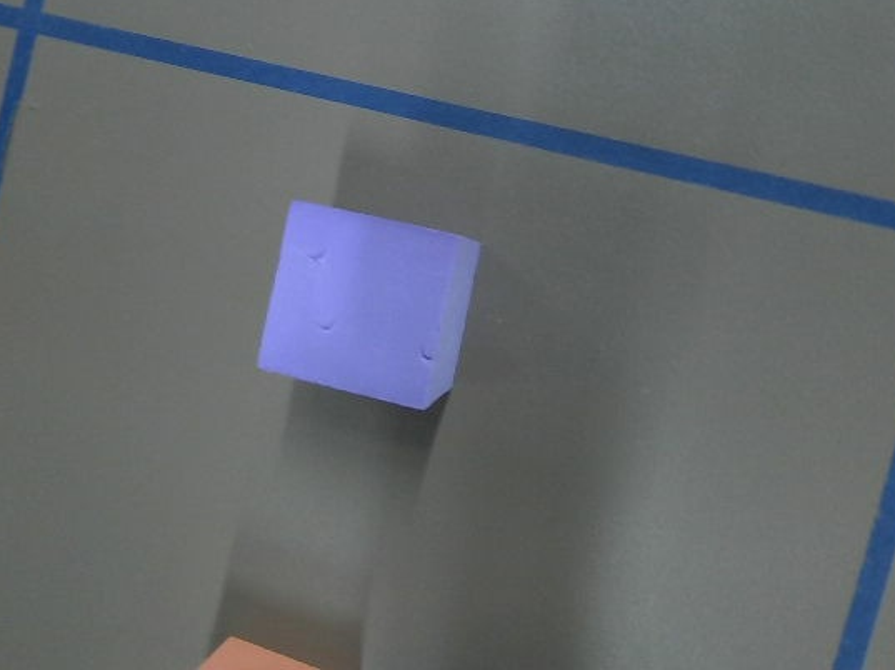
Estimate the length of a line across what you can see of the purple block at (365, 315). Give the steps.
Real size ≈ 5.9 cm
Edges: (350, 391), (386, 221)
Apparent size = √((386 - 350)² + (391 - 221)²) = 174 px
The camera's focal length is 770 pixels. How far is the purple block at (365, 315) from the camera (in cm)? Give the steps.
Depth = focal length × real size / apparent size = 770 × 5.9 / 174 = 26.1 cm
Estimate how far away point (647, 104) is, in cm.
30.5
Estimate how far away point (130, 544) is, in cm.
34.0
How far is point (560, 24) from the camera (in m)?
0.311
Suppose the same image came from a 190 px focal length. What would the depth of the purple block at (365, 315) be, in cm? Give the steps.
Depth = focal length × real size / apparent size = 190 × 5.9 / 174 = 6.4 cm
